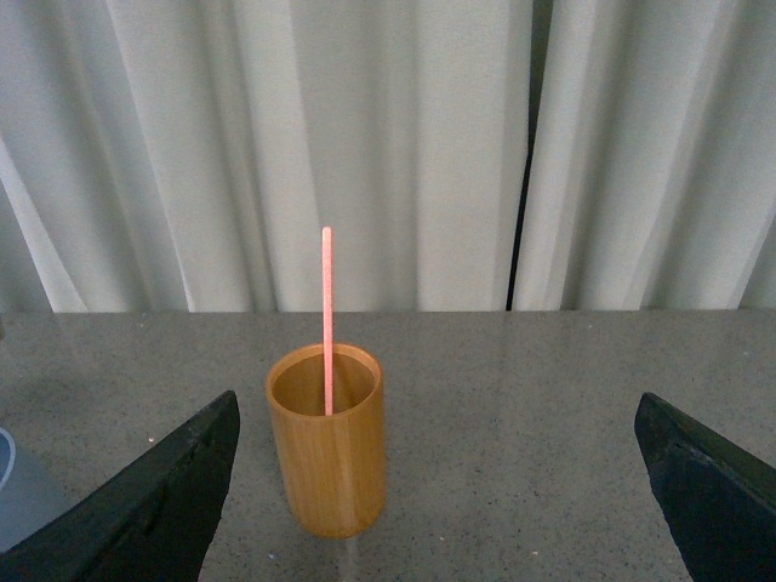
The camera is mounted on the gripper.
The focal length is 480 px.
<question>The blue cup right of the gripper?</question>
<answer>no</answer>
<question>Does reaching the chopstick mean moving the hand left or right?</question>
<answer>left</answer>
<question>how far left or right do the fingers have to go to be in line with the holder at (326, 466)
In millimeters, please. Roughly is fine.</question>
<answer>50mm to the left</answer>
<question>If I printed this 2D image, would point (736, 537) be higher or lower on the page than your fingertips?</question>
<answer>lower</answer>
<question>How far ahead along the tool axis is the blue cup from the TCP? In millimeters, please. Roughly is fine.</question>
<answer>112mm</answer>
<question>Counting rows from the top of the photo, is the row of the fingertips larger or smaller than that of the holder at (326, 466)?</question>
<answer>smaller</answer>
